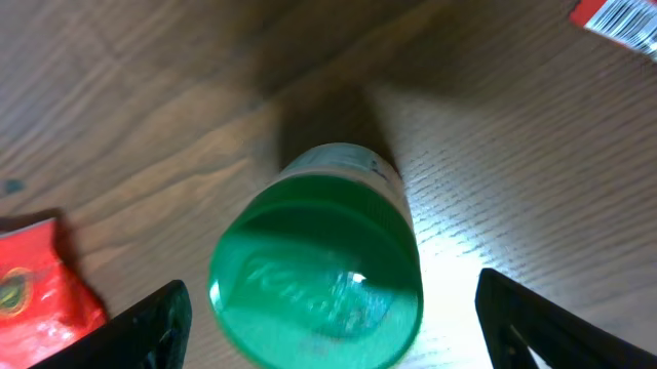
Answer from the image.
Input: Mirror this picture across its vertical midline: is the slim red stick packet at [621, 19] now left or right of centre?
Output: left
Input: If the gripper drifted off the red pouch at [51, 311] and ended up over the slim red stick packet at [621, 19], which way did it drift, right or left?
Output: right
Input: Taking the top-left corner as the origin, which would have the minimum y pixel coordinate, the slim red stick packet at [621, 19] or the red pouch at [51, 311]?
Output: the slim red stick packet
